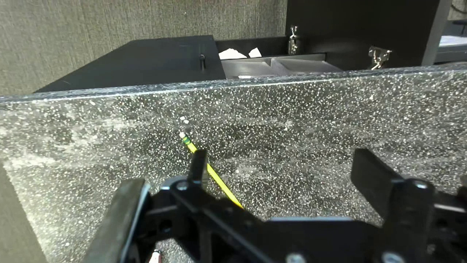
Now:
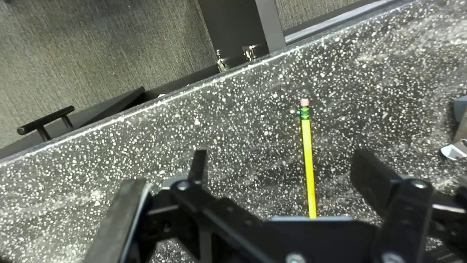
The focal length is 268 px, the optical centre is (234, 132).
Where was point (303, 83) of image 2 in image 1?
[441, 94]
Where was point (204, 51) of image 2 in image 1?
[272, 20]
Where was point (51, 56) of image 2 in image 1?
out of view
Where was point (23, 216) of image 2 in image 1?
[240, 123]
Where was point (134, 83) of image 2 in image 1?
[199, 28]
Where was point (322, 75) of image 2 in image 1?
[455, 93]
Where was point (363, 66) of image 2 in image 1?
out of view
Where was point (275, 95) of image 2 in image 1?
[421, 95]
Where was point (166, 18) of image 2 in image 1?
out of view
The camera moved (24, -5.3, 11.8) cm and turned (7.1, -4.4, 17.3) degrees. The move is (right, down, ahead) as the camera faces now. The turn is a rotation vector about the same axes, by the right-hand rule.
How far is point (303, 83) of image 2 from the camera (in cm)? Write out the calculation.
In image 1: (441, 94)
Lens distortion: small
Without the rotation = (441, 94) rotated by (-7.1, 4.4, -17.3) degrees = (453, 61)
Parallax in x = 453 − 303 = 150 px
Pixels from centre = 453 − 234 = 219 px
Depth = (focal length × move right − pixels from centre × move ahead) ÷ parallax = (268 × 24 − 219 × 11.8) ÷ 150 = (6432 − 2584.2) ÷ 150 = 3847.8 ÷ 150 = 25.7 cm
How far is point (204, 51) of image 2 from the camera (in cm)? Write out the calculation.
In image 1: (272, 20)
Lens distortion: small
Without the rotation = (272, 20) rotated by (-7.1, 4.4, -17.3) degrees = (262, 47)
Parallax in x = 262 − 204 = 58 px
Pixels from centre = 262 − 234 = 28 px
Depth = (focal length × move right − pixels from centre × move ahead) ÷ parallax = (268 × 24 − 28 × 11.8) ÷ 58 = (6432 − 330.4) ÷ 58 = 6101.6 ÷ 58 = 105.2 cm
